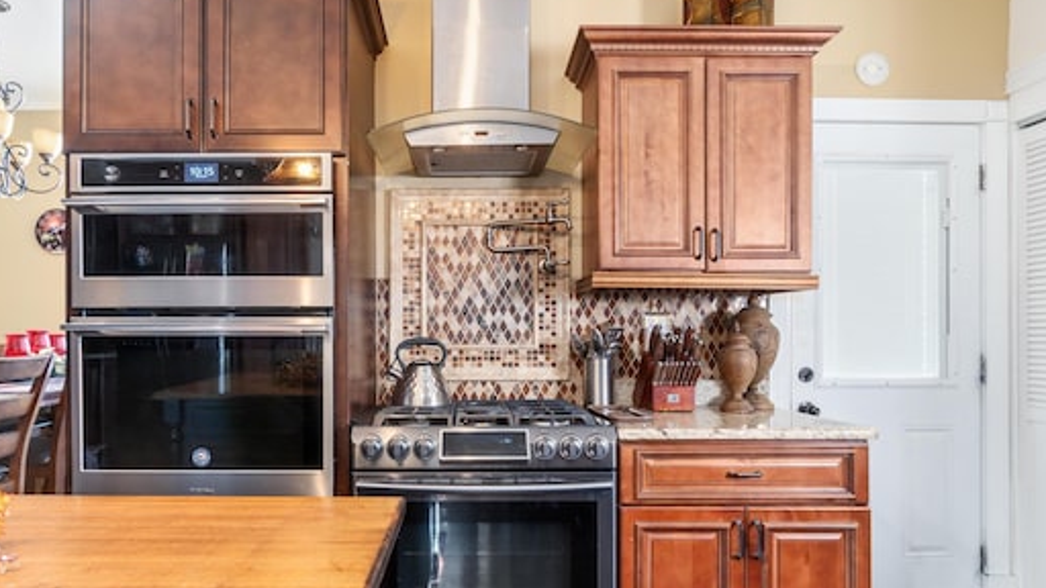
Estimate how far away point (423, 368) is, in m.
2.414
